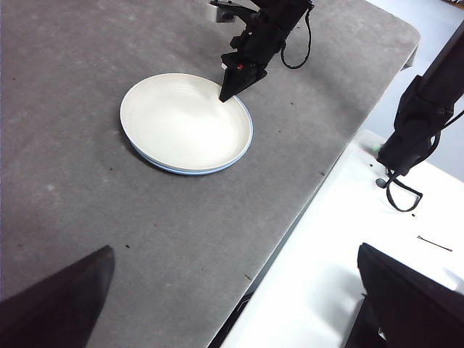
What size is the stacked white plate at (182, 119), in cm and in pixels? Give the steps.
Real span ≈ 20.5 cm
Edges: (121, 124), (252, 124)
Apparent span = 252 - 121 = 131 px
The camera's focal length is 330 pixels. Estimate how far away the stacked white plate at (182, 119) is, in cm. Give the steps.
Depth = focal length * real span / apparent span = 330 * 20.5 / 131 = 51.6 cm
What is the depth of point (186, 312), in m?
0.39
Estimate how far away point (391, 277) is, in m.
0.10
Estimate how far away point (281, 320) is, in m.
0.41
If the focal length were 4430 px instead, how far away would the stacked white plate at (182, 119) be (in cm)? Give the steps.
Depth = focal length * real span / apparent span = 4430 * 20.5 / 131 = 693.2 cm
